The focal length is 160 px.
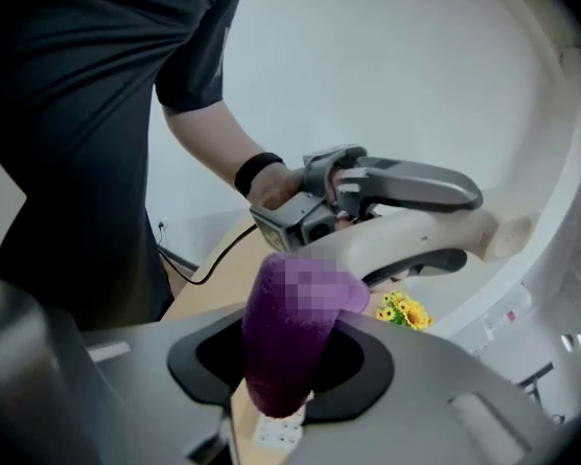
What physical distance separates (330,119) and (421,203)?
615 mm

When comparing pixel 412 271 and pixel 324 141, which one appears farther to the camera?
pixel 324 141

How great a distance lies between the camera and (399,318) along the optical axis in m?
0.415

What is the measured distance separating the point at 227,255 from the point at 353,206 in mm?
461

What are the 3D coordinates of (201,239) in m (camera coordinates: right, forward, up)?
(-0.550, 0.893, -0.047)

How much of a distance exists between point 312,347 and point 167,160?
1.022 m

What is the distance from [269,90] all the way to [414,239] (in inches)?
28.34

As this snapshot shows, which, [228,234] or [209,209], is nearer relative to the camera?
[228,234]

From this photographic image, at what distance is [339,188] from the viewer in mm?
137

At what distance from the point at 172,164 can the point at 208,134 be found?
753 mm

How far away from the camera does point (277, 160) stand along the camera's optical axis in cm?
19.6

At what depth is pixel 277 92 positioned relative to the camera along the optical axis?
19.55 inches

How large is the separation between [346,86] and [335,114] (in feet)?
0.400

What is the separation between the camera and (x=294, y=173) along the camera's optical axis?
0.173 m

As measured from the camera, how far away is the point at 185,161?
0.675 metres

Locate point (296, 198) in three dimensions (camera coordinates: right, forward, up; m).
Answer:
(0.006, 0.147, 0.033)

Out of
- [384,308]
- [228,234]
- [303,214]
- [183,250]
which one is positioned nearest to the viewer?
[303,214]

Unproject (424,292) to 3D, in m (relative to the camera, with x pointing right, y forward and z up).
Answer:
(0.950, 0.895, -0.425)

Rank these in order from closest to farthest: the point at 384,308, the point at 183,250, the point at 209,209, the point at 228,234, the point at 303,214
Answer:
the point at 303,214, the point at 384,308, the point at 228,234, the point at 209,209, the point at 183,250

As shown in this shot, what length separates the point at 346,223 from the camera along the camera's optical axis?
145mm

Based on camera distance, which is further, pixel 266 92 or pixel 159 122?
pixel 159 122

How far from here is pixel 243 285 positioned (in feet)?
1.452

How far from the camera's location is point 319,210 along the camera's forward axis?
0.130 meters
